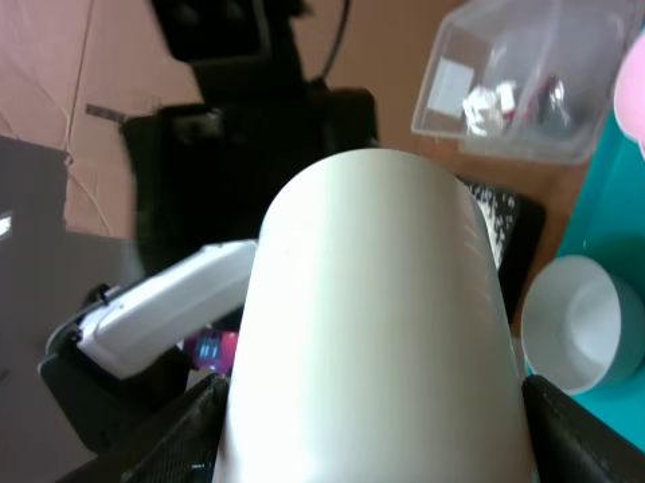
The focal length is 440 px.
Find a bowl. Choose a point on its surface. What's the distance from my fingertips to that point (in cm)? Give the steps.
Where the fingertips would meet: pixel (373, 399), depth ~ 9.5 cm
Bowl: pixel (585, 324), depth ~ 41.5 cm
Ahead = object depth - fingertip depth = 41.5 - 9.5 = 32.0 cm
Right of the fingertips ~ 20.2 cm
Down from the fingertips ~ 4.6 cm
Total distance = sqrt(ahead**2 + right**2 + down**2) = sqrt(32.0**2 + 20.2**2 + 4.6**2) = 38.1 cm
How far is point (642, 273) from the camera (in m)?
0.373
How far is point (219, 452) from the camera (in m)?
0.080
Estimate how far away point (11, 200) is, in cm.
318.6
